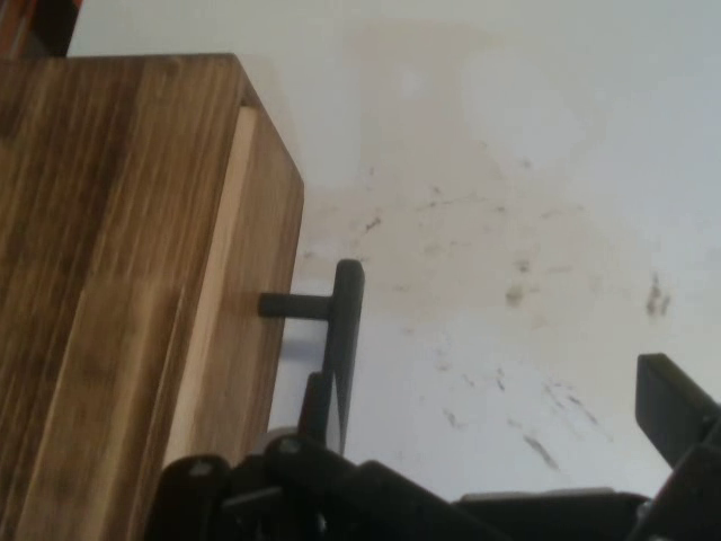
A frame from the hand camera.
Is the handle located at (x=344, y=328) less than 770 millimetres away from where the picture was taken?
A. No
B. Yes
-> B
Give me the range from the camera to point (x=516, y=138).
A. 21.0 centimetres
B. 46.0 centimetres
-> B
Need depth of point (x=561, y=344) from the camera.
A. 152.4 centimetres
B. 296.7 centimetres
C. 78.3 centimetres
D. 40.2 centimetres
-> D
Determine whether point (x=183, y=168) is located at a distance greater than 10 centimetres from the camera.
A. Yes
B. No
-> A
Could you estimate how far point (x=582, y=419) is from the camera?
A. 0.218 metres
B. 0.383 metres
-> B
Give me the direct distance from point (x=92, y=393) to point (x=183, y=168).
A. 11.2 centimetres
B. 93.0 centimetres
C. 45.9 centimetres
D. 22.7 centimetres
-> A
